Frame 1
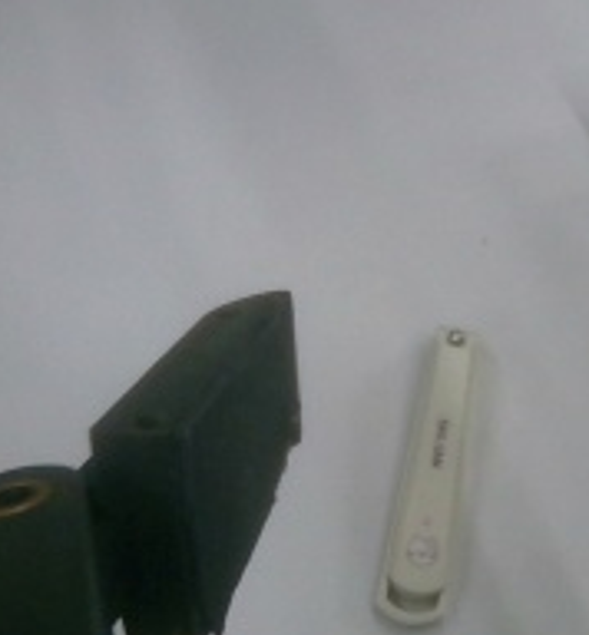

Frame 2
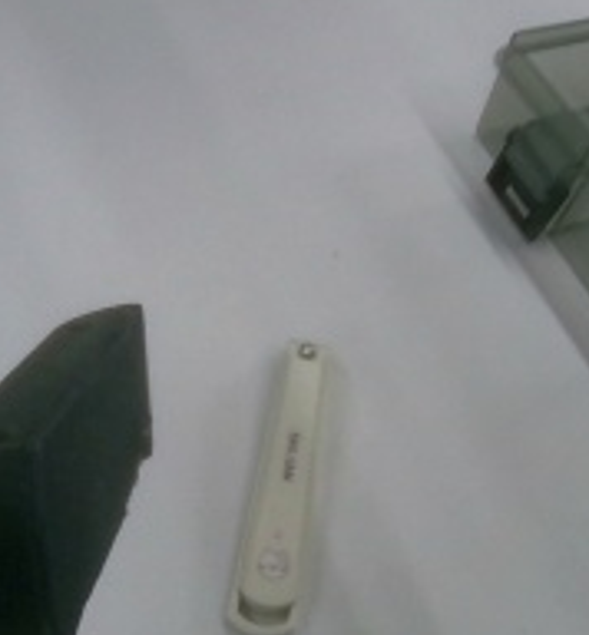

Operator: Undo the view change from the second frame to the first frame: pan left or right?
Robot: Right
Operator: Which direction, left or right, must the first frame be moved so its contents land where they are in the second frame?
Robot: Left
